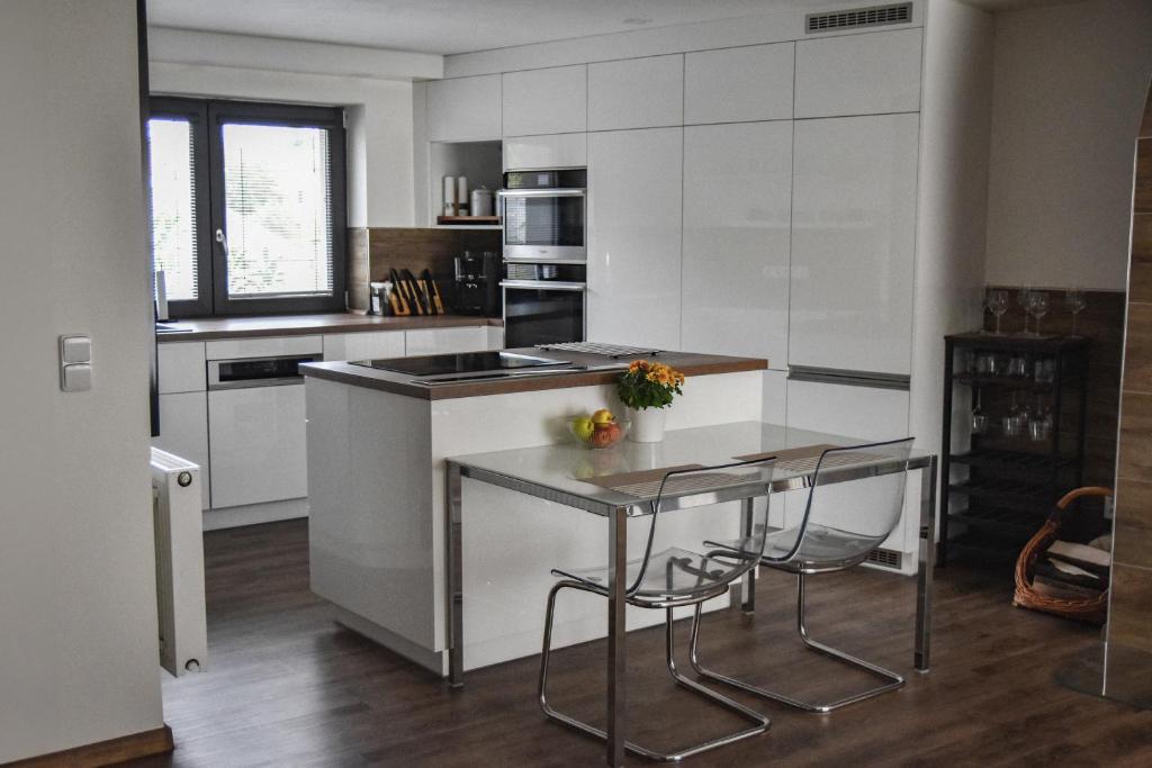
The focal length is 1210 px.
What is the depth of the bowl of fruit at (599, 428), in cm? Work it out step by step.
Endpoints: (569, 429), (623, 429)
Real span ≈ 17.4 cm
Span in pixels = 623 − 569 = 54 px
Distance = focal length × real span / span in pixels = 1210 × 17.4 / 54 = 389.9 cm
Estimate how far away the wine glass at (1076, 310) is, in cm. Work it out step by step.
Endpoints: (1073, 289), (1077, 335)
Real span ≈ 19.8 cm
Span in pixels = √((1077 − 1073)² + (335 − 289)²) = 46 px
Distance = focal length × real span / span in pixels = 1210 × 19.8 / 46 = 520.8 cm
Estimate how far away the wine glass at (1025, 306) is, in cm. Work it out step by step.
Endpoints: (1023, 287), (1024, 333)
Real span ≈ 20.1 cm
Span in pixels = √((1024 − 1023)² + (333 − 287)²) = 46 px
Distance = focal length × real span / span in pixels = 1210 × 20.1 / 46 = 528.7 cm
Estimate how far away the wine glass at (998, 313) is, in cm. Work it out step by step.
Endpoints: (997, 290), (997, 333)
Real span ≈ 18.5 cm
Span in pixels = 333 − 290 = 43 px
Distance = focal length × real span / span in pixels = 1210 × 18.5 / 43 = 520.6 cm
